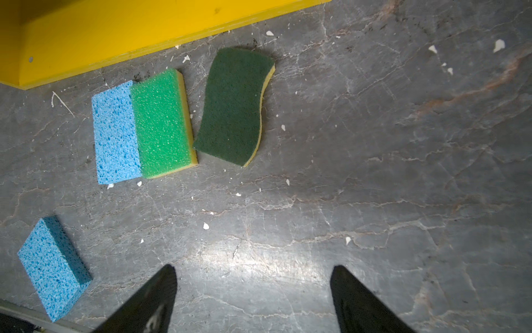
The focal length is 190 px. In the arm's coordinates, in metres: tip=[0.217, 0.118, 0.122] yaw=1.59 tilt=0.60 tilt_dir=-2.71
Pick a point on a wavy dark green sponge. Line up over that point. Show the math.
Wavy dark green sponge: at (242, 70)
Going straight down, the gripper lands at: (280, 224)
Offset right in the image ≈ -0.034 m
Offset up in the image ≈ 0.154 m
Image right, in the arm's axes = (cos(yaw), sin(yaw)) = (cos(1.59), sin(1.59)) = (-0.019, 1.000)
Image up, in the arm's axes = (-sin(yaw), cos(yaw)) = (-1.000, -0.019)
Move = offset right · image right + offset up · image up = -0.034 · (-0.019, 1.000) + 0.154 · (-1.000, -0.019) = (-0.153, -0.037) m
Target = tip + move = (0.217, 0.118) + (-0.153, -0.037) = (0.064, 0.081) m
Length of the move = √((-0.153)² + (-0.037)²) = 0.157 m
Lined up already (within 0.02 m)? 0.157 ≥ 0.02, so no
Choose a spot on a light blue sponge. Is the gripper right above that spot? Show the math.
Light blue sponge: at (115, 133)
Going straight down, the gripper lands at: (280, 224)
Offset right in the image ≈ -0.219 m
Offset up in the image ≈ 0.106 m
Image right, in the arm's axes = (cos(yaw), sin(yaw)) = (cos(1.59), sin(1.59)) = (-0.019, 1.000)
Image up, in the arm's axes = (-sin(yaw), cos(yaw)) = (-1.000, -0.019)
Move = offset right · image right + offset up · image up = -0.219 · (-0.019, 1.000) + 0.106 · (-1.000, -0.019) = (-0.102, -0.221) m
Target = tip + move = (0.217, 0.118) + (-0.102, -0.221) = (0.115, -0.103) m
Length of the move = √((-0.102)² + (-0.221)²) = 0.243 m
Lined up (within 0.02 m)? 0.243 ≥ 0.02, so no
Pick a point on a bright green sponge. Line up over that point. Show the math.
Bright green sponge: at (167, 153)
Going straight down, the gripper lands at: (280, 224)
Offset right in the image ≈ -0.131 m
Offset up in the image ≈ 0.076 m
Image right, in the arm's axes = (cos(yaw), sin(yaw)) = (cos(1.59), sin(1.59)) = (-0.019, 1.000)
Image up, in the arm's axes = (-sin(yaw), cos(yaw)) = (-1.000, -0.019)
Move = offset right · image right + offset up · image up = -0.131 · (-0.019, 1.000) + 0.076 · (-1.000, -0.019) = (-0.074, -0.132) m
Target = tip + move = (0.217, 0.118) + (-0.074, -0.132) = (0.143, -0.014) m
Length of the move = √((-0.074)² + (-0.132)²) = 0.151 m
Lined up already (within 0.02 m)? 0.151 ≥ 0.02, so no
